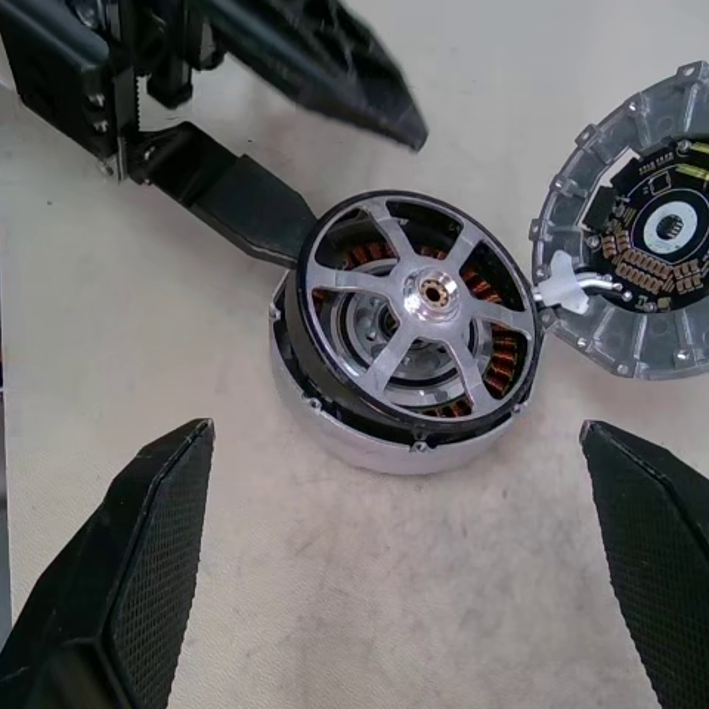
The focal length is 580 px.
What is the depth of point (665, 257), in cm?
16.5
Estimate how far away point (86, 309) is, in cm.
20.8
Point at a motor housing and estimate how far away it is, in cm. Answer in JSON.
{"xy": [372, 440], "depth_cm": 17.3}
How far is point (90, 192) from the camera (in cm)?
23.3
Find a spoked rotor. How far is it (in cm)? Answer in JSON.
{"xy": [420, 316], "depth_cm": 17.0}
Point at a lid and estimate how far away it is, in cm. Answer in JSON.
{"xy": [683, 244], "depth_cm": 16.2}
